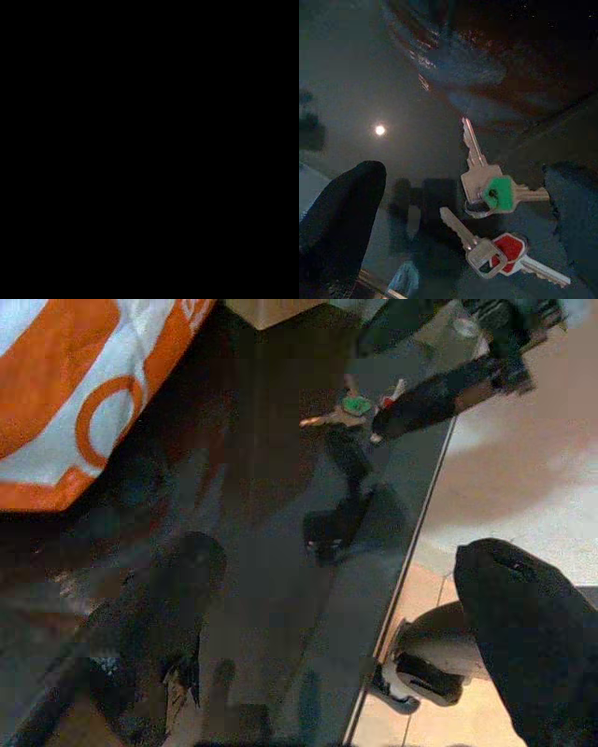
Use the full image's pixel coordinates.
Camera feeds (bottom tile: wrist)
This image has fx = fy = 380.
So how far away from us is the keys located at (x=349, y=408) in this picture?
29.5 centimetres, roughly.
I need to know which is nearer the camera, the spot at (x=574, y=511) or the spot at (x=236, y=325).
The spot at (x=236, y=325) is closer.
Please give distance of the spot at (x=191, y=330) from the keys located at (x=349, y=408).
Roughly 12.5 centimetres.
